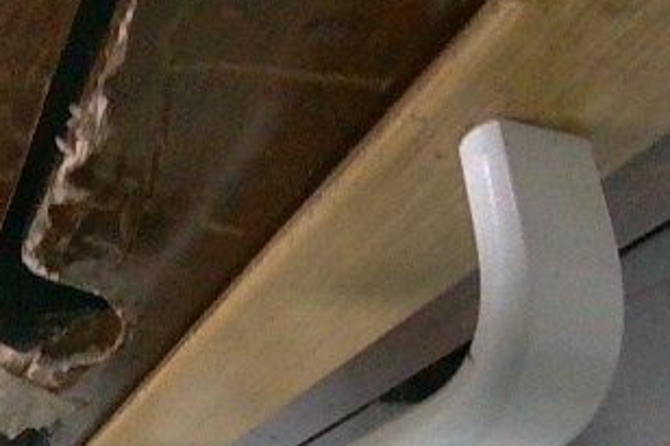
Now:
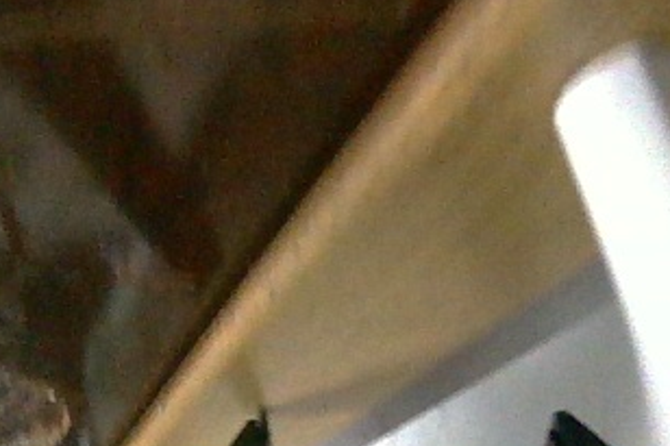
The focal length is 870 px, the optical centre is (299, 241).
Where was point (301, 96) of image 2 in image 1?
moved
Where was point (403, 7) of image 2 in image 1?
moved
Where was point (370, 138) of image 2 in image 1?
moved
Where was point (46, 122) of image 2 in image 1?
moved
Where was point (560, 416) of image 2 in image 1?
on the gripper
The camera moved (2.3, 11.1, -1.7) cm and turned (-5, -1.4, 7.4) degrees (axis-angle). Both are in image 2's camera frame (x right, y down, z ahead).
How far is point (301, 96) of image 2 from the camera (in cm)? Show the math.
In image 1: it moved, so can't triangulate
Estimated depth ≈ 8.0 cm
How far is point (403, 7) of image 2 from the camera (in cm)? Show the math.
In image 1: it moved, so can't triangulate
Estimated depth ≈ 7.0 cm
